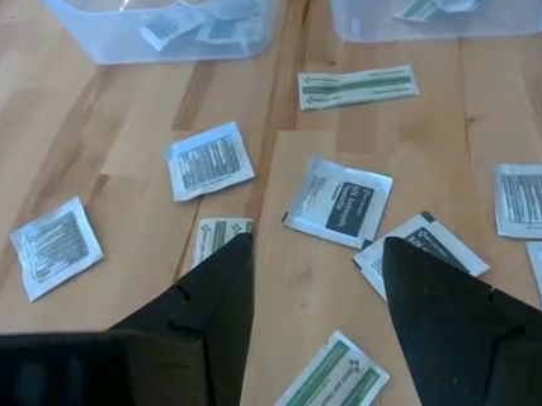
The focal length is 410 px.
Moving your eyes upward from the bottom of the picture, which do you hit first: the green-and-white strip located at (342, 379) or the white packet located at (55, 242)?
the green-and-white strip
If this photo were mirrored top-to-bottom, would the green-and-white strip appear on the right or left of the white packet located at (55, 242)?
right
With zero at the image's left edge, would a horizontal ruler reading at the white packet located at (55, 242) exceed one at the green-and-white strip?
no
